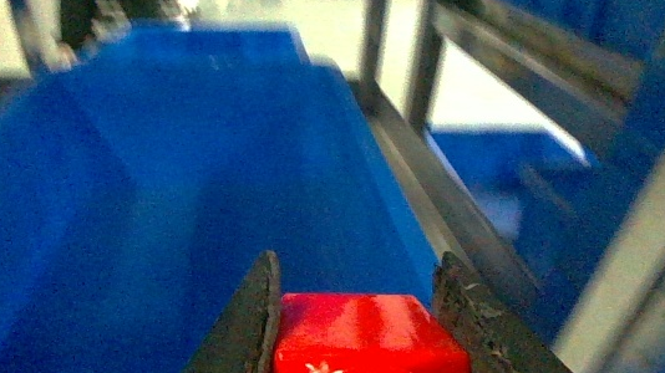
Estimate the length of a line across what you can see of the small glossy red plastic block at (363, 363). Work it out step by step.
Actual size ~ 3.0 cm
Edge pixels: (274, 363), (470, 363)
Apparent size = 470 - 274 = 196 px
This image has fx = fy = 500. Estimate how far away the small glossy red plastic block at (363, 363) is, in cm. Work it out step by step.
Distance = focal length * actual size / apparent size = 500 * 3.0 / 196 = 7.7 cm
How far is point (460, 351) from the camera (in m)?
0.078
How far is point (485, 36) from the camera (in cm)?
74.7
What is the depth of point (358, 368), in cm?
7.3
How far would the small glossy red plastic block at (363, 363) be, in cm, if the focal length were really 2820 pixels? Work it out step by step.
Distance = focal length * actual size / apparent size = 2820 * 3.0 / 196 = 43.2 cm
